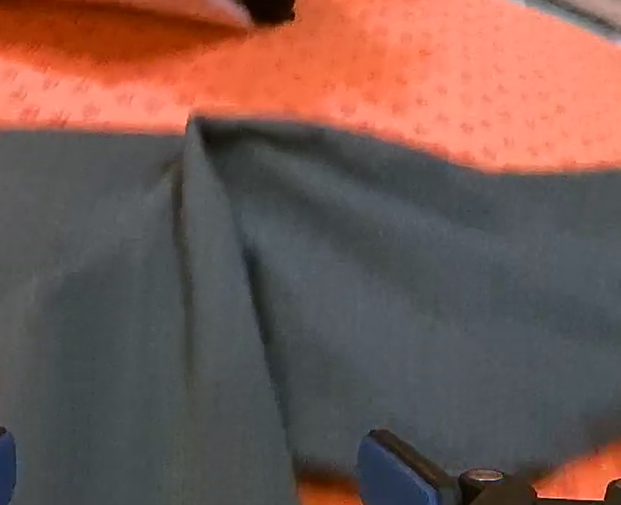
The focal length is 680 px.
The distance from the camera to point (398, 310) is 11 inches.
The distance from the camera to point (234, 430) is 9 inches.
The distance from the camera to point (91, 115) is 14 inches.
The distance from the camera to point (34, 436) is 8 inches.
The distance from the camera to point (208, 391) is 9 inches.
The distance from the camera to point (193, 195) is 11 inches.
